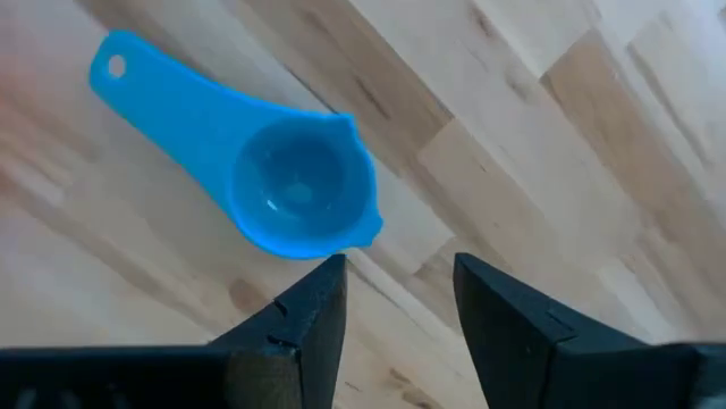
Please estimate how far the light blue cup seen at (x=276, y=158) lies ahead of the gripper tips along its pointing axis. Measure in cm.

7.0

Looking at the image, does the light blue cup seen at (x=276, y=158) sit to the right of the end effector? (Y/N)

N

